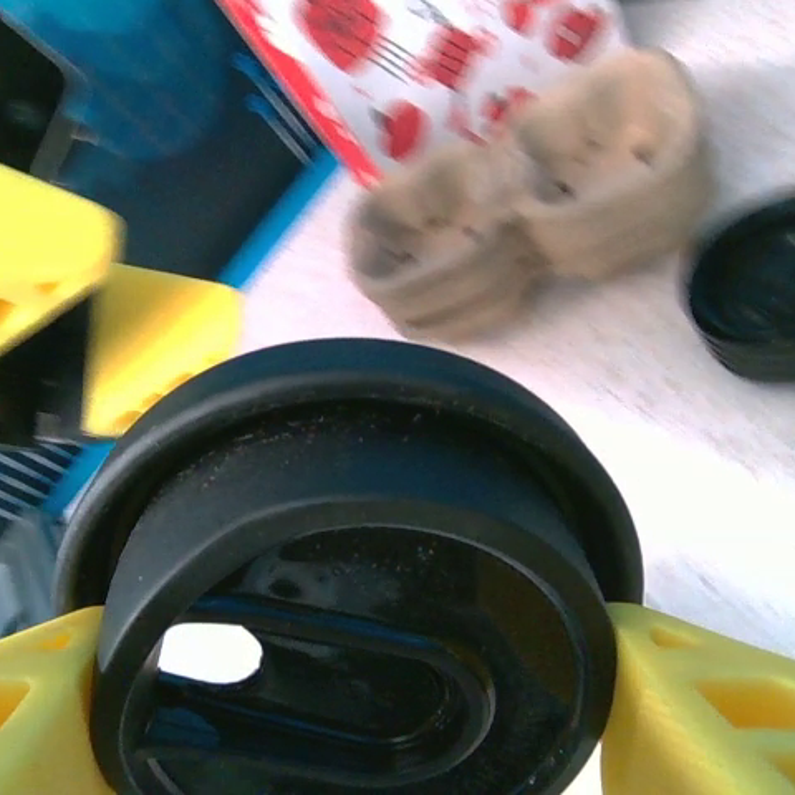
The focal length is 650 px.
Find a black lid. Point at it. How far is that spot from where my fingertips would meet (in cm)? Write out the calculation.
Where the fingertips would meet: pixel (359, 645), depth ≈ 9.3 cm
Black lid: pixel (784, 280), depth ≈ 31.4 cm
Forward = object depth − fingertip depth = 31.4 − 9.3 = 22.1 cm
Right of the fingertips ≈ 21.1 cm
Down from the fingertips ≈ -9.5 cm
Distance = √(forward² + right² + down²) = √(22.1² + 21.1² + (-9.5)²) = 32.0 cm
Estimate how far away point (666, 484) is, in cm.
33.6
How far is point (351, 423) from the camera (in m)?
0.078
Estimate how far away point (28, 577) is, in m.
0.660
